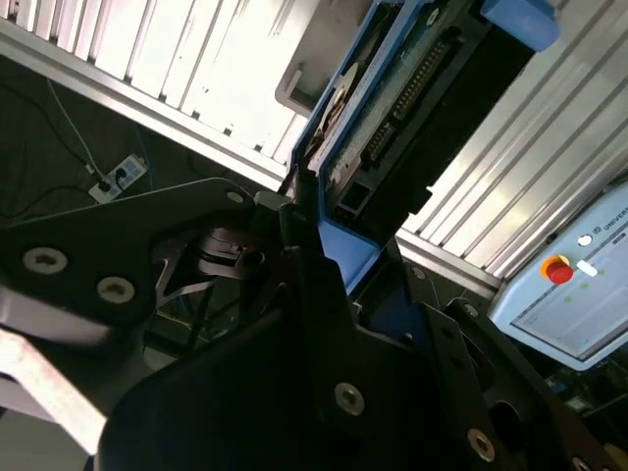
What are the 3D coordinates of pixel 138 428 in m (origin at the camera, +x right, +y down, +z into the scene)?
(-0.024, 0.027, 0.053)

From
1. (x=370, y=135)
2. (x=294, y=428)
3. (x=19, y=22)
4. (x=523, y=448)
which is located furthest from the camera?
(x=19, y=22)

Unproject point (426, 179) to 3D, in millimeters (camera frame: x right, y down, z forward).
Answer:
(32, -15, 109)

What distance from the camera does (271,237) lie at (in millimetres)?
113

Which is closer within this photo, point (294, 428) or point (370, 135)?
point (294, 428)

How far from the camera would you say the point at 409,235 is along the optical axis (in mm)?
530

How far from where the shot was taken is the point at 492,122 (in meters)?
0.450

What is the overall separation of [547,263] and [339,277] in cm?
52.0

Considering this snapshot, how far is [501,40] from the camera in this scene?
0.091m

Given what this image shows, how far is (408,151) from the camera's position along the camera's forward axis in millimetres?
106

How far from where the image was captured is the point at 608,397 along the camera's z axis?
194.3 cm

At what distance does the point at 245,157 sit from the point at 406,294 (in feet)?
1.281

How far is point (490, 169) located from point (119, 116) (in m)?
1.185

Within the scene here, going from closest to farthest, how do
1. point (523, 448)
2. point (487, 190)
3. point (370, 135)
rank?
point (523, 448)
point (370, 135)
point (487, 190)

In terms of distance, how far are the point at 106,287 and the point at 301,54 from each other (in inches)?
15.64

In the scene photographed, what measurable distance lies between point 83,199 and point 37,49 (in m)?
1.125

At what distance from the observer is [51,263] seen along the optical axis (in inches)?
2.53

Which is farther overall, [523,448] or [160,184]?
[160,184]

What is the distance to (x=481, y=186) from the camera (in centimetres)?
49.1

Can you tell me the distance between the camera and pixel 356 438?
0.193 ft

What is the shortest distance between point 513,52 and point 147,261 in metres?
0.095

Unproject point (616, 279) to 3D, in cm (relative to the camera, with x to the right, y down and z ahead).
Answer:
(41.8, 6.2, 52.8)

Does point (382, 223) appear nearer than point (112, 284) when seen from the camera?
No
